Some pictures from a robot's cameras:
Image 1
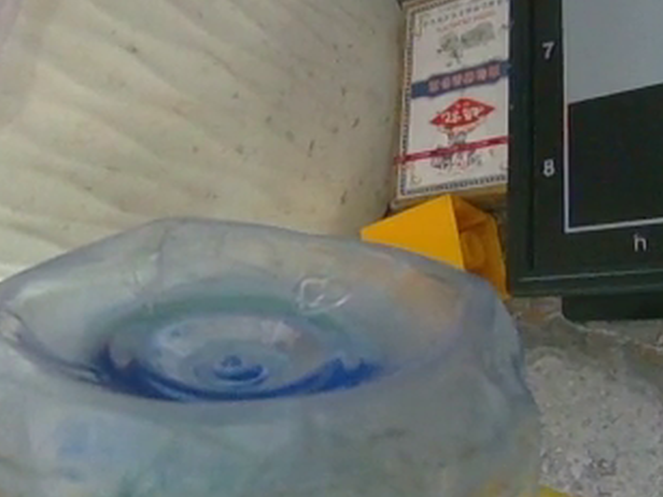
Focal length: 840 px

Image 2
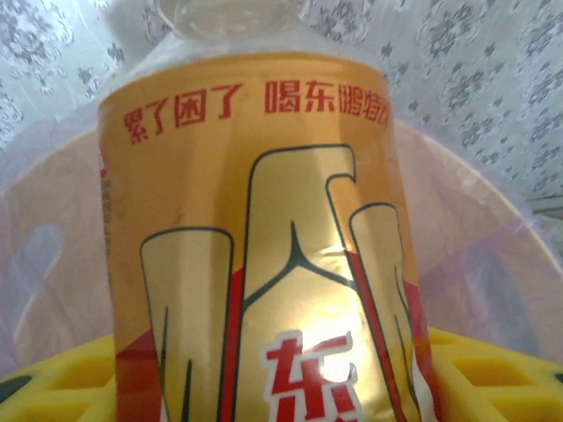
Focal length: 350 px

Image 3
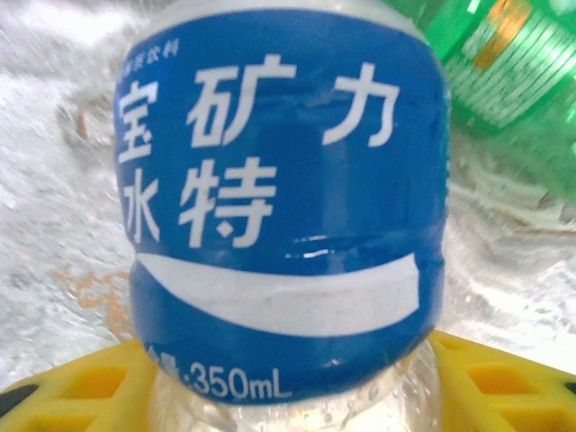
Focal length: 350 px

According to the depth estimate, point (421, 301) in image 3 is 6.3 cm from the camera.
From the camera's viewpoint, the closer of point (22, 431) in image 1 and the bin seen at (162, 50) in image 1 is point (22, 431) in image 1.
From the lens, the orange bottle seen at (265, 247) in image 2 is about 5.6 cm away.
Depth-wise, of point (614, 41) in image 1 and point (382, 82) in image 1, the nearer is point (614, 41) in image 1.
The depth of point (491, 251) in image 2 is 19.0 cm.
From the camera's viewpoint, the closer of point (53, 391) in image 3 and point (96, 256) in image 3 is point (53, 391) in image 3.
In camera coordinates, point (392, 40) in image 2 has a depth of 31.1 cm.
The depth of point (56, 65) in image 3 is 12.5 cm.
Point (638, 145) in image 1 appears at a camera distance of 25.0 cm.
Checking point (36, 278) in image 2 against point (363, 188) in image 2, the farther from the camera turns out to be point (36, 278) in image 2.
